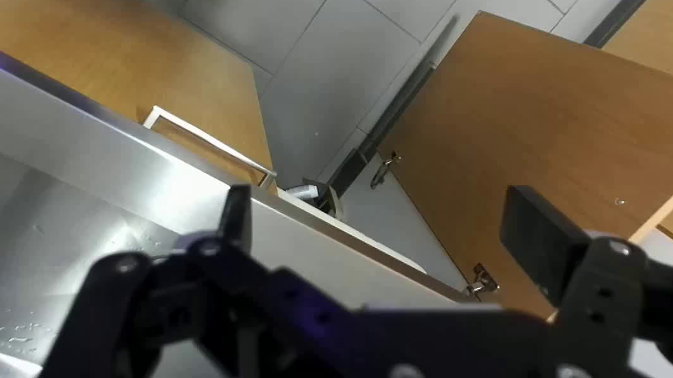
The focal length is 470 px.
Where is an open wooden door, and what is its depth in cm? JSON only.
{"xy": [544, 130], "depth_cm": 88.8}
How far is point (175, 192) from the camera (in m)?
0.462
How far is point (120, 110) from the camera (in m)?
0.541
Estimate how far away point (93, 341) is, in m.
0.085
